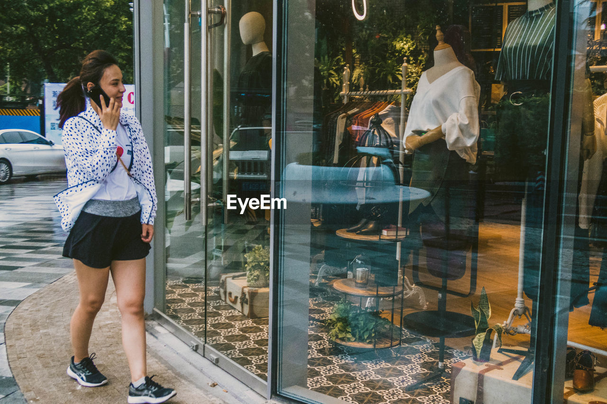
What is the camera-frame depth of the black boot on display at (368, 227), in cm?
289.8
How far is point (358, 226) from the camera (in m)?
2.908
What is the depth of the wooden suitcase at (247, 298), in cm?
344.1
